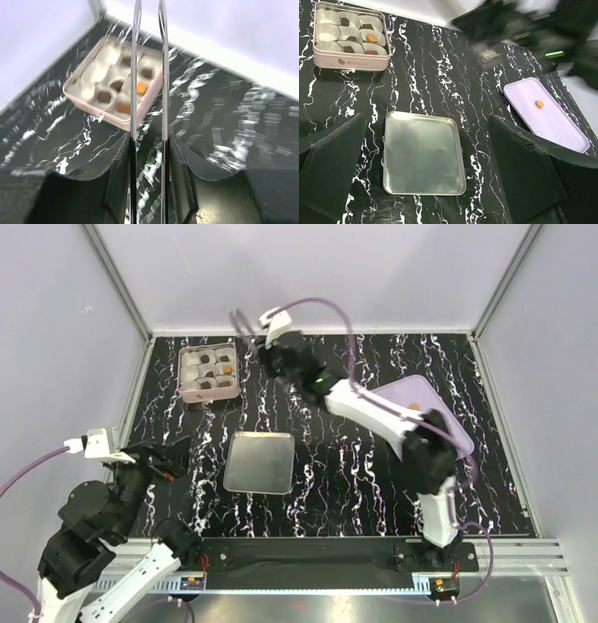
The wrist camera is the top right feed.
(1) The pink tin near (348, 62): how wide (centimeters)?
Solution: I'd estimate 18.7 cm.
(2) Which one is closer to the lens, the lilac tray near (553, 122) or the pink tin near (348, 62), in this image?
Solution: Going with the pink tin.
